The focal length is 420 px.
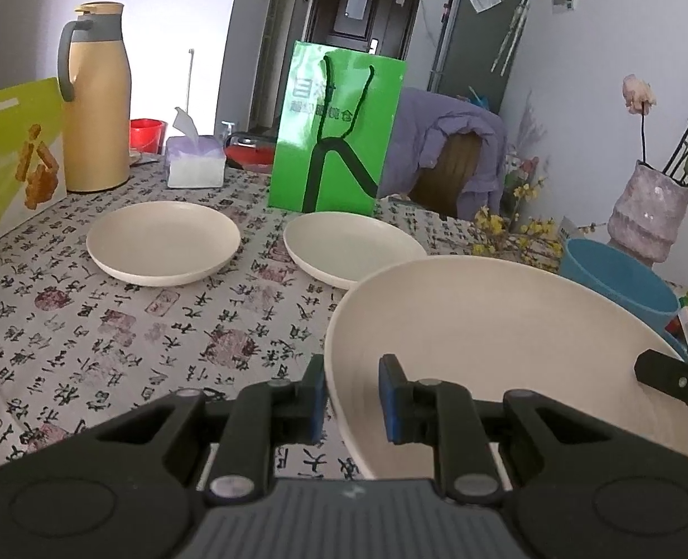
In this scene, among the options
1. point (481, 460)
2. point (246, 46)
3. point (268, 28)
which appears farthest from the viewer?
point (268, 28)

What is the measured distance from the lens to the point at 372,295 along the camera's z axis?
202 mm

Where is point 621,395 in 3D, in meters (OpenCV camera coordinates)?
(0.162, 0.070, 0.199)

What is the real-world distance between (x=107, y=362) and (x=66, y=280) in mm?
158

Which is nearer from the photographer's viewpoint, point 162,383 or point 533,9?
point 162,383

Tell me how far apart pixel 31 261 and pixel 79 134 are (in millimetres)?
256

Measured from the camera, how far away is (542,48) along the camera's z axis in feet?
7.332

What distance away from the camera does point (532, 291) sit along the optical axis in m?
0.240

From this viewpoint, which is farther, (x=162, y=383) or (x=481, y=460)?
(x=162, y=383)

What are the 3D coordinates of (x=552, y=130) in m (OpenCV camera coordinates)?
(1.143, -0.813, 1.985)

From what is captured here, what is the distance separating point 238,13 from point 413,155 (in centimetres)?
224.6

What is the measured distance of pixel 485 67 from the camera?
113.71 inches

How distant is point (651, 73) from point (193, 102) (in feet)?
9.616

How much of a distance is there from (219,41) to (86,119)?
8.252ft

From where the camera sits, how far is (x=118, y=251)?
0.502 m

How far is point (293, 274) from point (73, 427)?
338 millimetres

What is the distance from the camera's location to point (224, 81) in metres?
2.804

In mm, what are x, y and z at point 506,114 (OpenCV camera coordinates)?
(1231, -1246, 2823)

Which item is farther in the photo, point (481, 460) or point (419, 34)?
point (419, 34)

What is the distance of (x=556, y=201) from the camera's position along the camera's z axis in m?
1.829

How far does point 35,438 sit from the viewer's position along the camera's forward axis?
25.7 cm

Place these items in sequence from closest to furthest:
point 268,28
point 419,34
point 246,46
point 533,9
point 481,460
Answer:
point 481,460 → point 533,9 → point 246,46 → point 268,28 → point 419,34

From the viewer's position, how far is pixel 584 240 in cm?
44.6
